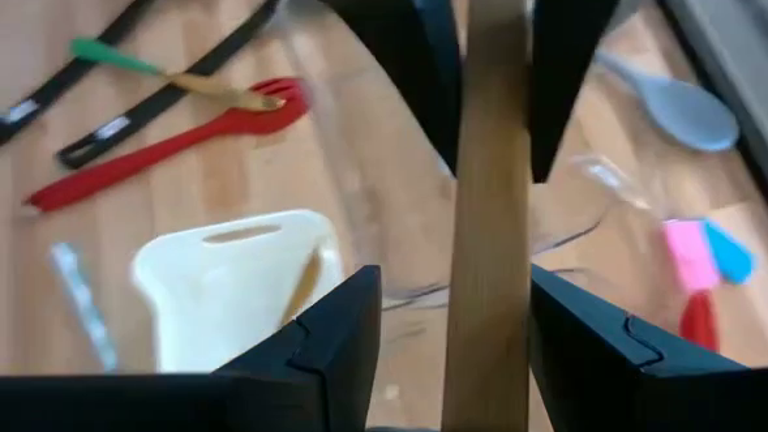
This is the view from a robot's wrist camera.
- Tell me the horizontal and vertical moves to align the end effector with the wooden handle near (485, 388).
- 0.003 metres to the right, then 0.004 metres down
